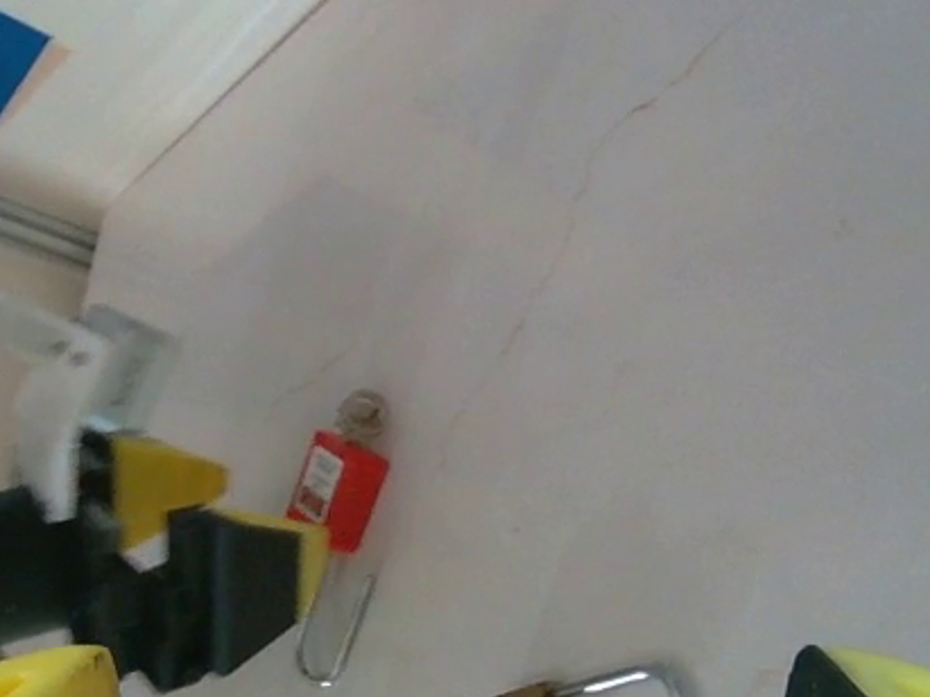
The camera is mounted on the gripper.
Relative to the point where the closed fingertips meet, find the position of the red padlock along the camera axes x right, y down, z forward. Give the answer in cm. -4.6, 1.3, 29.5
